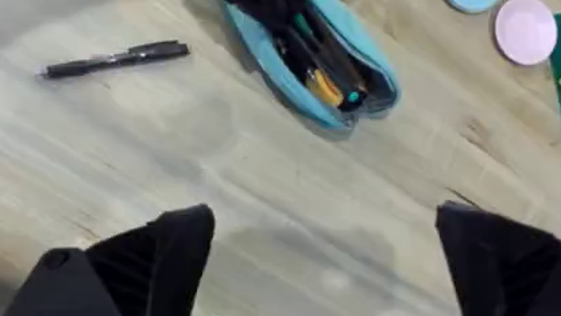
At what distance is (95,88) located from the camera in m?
0.490

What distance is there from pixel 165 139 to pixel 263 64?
121 millimetres

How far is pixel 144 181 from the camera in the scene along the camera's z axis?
0.489 metres

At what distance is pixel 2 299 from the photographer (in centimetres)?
46.3

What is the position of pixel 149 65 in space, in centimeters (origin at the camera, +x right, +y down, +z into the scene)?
(-12.7, -9.0, 49.8)

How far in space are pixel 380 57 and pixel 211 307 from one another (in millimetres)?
289

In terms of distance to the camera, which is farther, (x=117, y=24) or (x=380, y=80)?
(x=117, y=24)

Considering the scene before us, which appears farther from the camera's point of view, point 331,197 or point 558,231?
point 558,231

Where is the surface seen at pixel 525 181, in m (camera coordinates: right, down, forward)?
(0.282, 0.027, 0.548)

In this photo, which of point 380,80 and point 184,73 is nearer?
point 380,80

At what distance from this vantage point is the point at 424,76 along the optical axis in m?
0.539

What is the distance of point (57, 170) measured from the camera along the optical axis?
1.570 feet

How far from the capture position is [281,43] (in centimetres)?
48.3

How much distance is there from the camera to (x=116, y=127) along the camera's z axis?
0.489 metres

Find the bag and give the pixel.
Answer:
(376, 81)

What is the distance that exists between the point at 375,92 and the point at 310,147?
9.0 cm

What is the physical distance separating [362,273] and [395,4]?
294 millimetres

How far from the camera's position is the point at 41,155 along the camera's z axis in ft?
1.567
